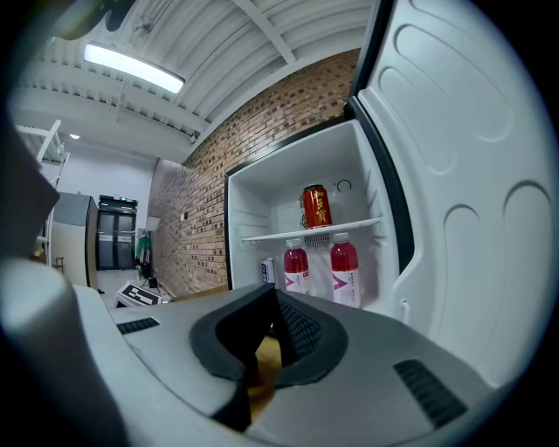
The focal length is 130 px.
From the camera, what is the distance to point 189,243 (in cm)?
143.3

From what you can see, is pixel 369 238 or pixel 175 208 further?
pixel 175 208

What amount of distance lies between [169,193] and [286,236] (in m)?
2.88

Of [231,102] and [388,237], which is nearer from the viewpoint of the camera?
[388,237]

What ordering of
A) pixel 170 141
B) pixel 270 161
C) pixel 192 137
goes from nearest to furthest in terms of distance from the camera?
pixel 270 161 → pixel 170 141 → pixel 192 137

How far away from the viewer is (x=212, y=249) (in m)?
1.14

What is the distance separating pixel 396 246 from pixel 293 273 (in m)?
0.23

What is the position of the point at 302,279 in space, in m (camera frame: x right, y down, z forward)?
(0.057, 0.146, 0.309)

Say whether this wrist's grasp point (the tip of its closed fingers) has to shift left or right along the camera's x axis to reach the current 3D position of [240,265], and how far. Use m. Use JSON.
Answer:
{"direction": "left", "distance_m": 0.107}

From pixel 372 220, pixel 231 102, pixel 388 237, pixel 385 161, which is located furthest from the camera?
pixel 231 102

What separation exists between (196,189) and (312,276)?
160.1cm

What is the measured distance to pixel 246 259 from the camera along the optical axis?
0.39 meters

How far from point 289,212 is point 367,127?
14.91 inches

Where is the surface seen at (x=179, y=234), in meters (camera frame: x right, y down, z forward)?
(-1.456, 0.195, 1.645)

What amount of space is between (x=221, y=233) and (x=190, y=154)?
1545 mm

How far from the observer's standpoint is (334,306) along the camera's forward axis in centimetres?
7.3

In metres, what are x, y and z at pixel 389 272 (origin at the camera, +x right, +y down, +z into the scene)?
(0.184, 0.087, 0.174)

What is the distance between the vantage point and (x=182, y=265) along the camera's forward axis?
1.54 meters

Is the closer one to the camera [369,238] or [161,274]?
[369,238]

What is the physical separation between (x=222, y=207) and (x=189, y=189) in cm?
91.7

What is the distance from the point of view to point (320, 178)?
1.423 ft

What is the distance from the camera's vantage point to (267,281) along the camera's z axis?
0.38 m

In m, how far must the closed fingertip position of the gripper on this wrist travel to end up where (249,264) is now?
0.31

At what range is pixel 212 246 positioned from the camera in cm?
114.6

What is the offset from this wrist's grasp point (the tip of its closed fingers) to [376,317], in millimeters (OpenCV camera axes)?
(60, 1, -53)

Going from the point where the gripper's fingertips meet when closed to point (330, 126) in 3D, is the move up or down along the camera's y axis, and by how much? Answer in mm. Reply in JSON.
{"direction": "up", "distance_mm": 252}

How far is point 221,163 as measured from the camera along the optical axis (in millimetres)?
1177
